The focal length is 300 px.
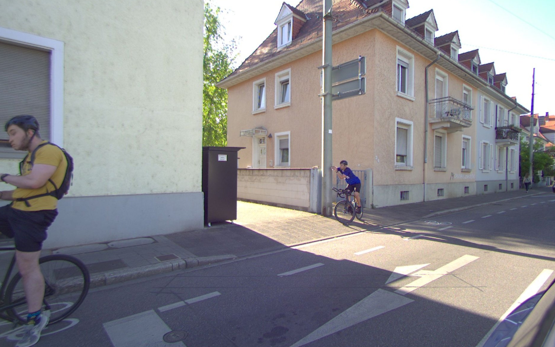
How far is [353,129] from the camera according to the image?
1291 cm

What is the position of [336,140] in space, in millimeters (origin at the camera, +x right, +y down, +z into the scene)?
(2686, -1451, 13619)

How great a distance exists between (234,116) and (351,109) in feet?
31.7

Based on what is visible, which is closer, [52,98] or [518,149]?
[52,98]

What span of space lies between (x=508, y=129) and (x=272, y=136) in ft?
70.6

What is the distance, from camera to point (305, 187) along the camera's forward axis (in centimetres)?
1036

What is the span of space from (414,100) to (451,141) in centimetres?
500

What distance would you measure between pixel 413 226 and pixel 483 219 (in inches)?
128

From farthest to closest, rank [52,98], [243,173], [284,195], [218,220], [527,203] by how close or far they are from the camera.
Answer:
[527,203], [243,173], [284,195], [218,220], [52,98]

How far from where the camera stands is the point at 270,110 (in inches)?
678

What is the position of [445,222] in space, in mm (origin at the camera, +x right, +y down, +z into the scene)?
(5209, 1474, 9217)

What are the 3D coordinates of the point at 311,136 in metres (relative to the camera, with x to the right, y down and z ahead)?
(1.70, -1.79, 14.77)

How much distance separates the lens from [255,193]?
12.6 metres

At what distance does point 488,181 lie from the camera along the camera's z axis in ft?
71.7

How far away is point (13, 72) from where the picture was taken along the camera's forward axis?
5078mm

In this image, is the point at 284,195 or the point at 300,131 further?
the point at 300,131

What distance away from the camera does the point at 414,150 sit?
14337 mm

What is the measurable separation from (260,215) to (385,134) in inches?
270

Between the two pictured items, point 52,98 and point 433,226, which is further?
point 433,226

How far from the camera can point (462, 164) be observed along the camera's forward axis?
18.5 meters

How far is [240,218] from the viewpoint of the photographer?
8.60 meters

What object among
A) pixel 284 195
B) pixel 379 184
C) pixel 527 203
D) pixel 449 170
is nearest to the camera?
pixel 284 195

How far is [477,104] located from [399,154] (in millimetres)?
10398
